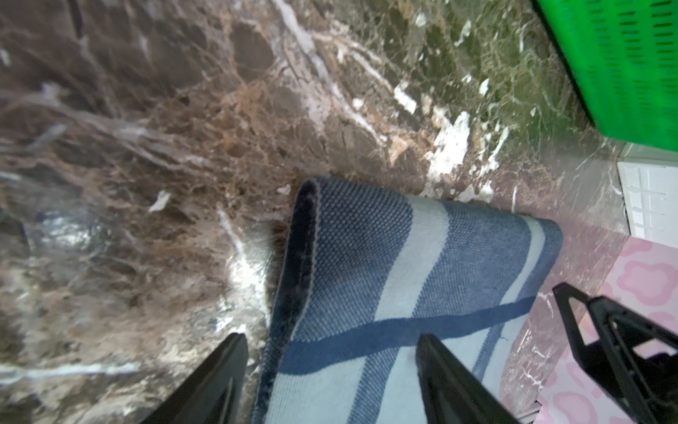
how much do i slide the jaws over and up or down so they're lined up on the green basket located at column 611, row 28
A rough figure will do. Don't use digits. Right by seventeen centimetres and up by twelve centimetres.
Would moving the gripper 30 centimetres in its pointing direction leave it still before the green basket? No.
